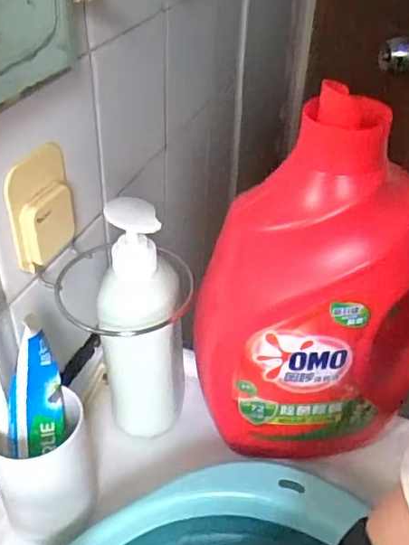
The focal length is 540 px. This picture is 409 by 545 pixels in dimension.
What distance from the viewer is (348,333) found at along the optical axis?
38.3 centimetres

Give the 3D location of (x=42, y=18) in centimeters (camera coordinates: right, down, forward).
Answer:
(-9.9, -15.7, 31.6)

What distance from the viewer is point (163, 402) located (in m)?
0.496

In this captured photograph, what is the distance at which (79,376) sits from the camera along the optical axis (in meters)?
0.526

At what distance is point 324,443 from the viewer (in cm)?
47.0

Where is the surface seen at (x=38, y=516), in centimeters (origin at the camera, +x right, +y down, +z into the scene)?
(-12.0, 17.6, 39.1)

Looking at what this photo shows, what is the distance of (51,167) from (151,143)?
0.254 metres

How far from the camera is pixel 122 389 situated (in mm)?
492

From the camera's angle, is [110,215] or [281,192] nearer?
[281,192]

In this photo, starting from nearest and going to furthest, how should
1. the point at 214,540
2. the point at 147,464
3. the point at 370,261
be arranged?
1. the point at 370,261
2. the point at 214,540
3. the point at 147,464

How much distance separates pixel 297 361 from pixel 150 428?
0.168m

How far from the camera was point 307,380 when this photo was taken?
410 mm

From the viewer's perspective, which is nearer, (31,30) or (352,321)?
(31,30)

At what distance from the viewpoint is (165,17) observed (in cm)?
53.5

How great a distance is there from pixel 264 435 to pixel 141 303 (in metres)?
0.151

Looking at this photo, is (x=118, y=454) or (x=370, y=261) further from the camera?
(x=118, y=454)

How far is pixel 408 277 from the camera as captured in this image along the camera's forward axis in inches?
14.35

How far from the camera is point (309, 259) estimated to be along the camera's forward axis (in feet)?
1.136

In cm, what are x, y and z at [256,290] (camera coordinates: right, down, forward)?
(3.4, 1.2, 36.5)

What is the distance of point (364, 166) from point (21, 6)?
223 millimetres

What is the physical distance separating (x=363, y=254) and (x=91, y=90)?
0.849 ft

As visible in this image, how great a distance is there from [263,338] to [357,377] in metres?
0.087

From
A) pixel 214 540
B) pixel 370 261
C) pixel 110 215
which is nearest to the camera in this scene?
pixel 370 261
